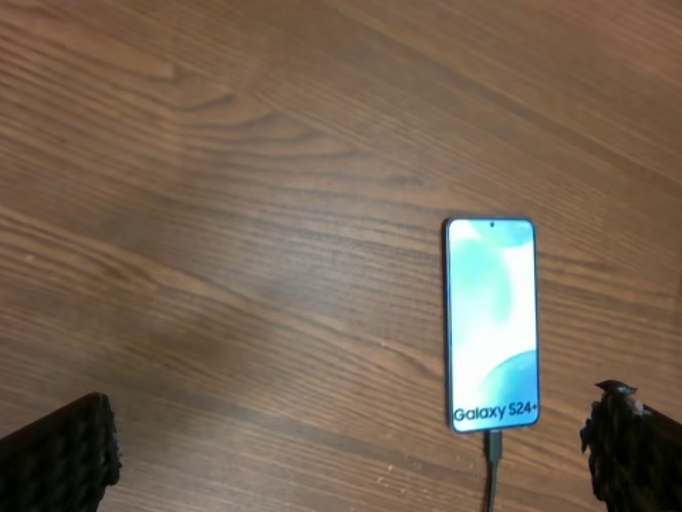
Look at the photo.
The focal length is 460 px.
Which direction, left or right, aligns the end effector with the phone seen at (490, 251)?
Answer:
right
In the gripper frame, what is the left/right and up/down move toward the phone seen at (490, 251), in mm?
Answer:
right: 114, down: 76
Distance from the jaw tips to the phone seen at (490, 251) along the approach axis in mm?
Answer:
243
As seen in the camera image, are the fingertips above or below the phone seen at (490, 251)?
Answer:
below
